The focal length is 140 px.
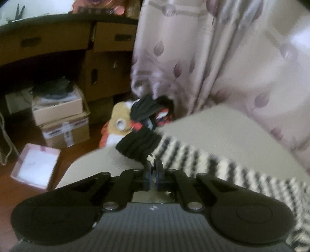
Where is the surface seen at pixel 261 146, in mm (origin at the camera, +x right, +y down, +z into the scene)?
(299, 50, 312)

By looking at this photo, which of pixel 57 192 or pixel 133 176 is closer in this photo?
pixel 57 192

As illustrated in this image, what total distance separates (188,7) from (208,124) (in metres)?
0.451

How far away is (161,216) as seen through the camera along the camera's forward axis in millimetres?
55

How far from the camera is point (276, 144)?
0.345 metres

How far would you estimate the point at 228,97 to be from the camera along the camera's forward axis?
1.620 ft

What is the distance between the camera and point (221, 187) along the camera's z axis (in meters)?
0.070

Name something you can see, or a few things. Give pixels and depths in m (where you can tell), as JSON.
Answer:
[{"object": "black cuff", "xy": [139, 145]}, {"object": "pink box", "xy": [34, 166], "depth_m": 0.566}, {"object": "wooden desk", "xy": [58, 40], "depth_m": 0.413}]

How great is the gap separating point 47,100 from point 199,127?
0.712m

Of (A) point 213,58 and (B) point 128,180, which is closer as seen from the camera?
(B) point 128,180

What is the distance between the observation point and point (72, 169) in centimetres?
16.5

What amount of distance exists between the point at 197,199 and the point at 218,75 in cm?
50.8

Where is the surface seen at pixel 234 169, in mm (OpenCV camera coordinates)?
(147, 74, 226)

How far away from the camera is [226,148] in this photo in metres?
0.267

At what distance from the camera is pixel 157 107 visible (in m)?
0.723

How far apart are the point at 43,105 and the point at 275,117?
1011 millimetres

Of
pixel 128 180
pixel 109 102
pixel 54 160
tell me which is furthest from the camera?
pixel 109 102

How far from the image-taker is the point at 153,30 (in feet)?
1.824
